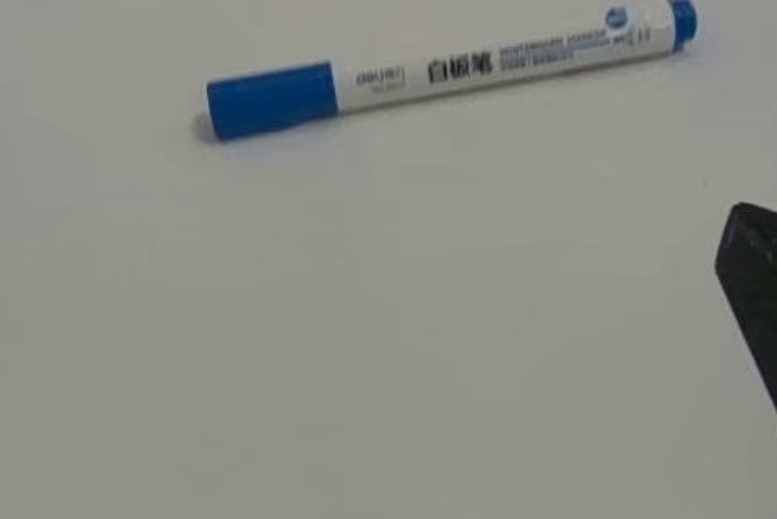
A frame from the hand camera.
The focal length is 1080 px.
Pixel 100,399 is 0.0 cm above the table.
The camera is 18.3 cm above the table.
